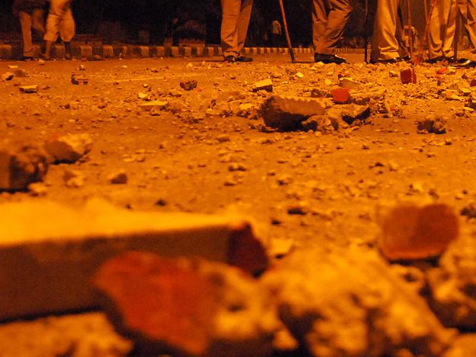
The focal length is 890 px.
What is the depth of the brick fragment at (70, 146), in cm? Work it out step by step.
Opposite edges: (43, 148), (92, 141)
Physical size ≈ 18.5 cm
Size in the image = √((92 − 43)² + (148 − 141)²) = 49 px
Depth = focal length × physical size / size in the image = 890 × 18.5 / 49 = 336.0 cm
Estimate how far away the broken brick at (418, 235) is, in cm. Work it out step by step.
Opposite edges: (379, 232), (459, 232)
Physical size ≈ 17.8 cm
Size in the image = 459 − 379 = 80 px
Depth = focal length × physical size / size in the image = 890 × 17.8 / 80 = 198.0 cm
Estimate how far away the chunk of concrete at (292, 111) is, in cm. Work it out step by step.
Opposite edges: (260, 106), (325, 112)
Physical size ≈ 31.3 cm
Size in the image = √((325 − 260)² + (112 − 106)²) = 65 px
Depth = focal length × physical size / size in the image = 890 × 31.3 / 65 = 428.6 cm
